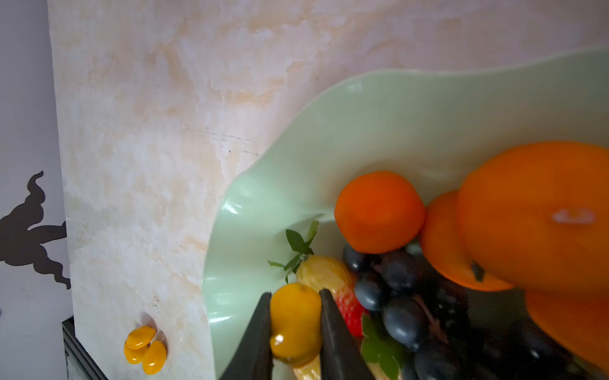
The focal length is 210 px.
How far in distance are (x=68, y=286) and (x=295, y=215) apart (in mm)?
659

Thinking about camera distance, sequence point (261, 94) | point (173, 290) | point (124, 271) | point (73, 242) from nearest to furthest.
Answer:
point (261, 94) < point (173, 290) < point (124, 271) < point (73, 242)

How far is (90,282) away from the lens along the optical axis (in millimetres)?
378

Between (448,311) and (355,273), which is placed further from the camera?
(355,273)

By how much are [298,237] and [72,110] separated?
0.423 meters

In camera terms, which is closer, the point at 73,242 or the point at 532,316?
the point at 532,316

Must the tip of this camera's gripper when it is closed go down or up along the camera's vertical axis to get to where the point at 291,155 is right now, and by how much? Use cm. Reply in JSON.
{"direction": "up", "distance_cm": 6.1}

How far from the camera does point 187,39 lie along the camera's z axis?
7.78 inches

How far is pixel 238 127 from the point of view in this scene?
18.2 centimetres

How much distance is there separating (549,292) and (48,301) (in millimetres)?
757

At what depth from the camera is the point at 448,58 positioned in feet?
0.364

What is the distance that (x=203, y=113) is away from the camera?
0.199m

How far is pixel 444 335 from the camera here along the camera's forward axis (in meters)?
0.099

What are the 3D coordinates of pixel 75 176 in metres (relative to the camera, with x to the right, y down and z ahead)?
(-0.368, -0.006, 0.356)

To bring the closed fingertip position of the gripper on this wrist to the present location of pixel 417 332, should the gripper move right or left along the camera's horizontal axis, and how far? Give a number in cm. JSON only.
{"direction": "right", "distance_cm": 5.2}

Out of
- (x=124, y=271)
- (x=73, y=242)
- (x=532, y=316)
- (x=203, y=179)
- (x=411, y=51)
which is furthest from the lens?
(x=73, y=242)

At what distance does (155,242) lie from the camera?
26.3 centimetres

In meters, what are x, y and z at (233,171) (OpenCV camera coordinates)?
(-0.056, -0.008, 0.190)

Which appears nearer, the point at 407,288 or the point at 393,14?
the point at 407,288

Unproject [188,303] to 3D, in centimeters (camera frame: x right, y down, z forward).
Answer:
(-12.4, 13.3, 24.6)

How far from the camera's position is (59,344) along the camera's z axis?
1.619 ft

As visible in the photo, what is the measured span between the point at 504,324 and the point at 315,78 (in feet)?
0.529

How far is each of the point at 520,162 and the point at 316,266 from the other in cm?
9.5

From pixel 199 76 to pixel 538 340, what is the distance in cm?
26.4

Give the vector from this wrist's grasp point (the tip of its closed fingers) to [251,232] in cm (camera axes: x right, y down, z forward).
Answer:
(-2.5, -2.2, 3.0)

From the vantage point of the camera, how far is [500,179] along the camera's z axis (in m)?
0.065

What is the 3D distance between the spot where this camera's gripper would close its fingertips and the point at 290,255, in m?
0.041
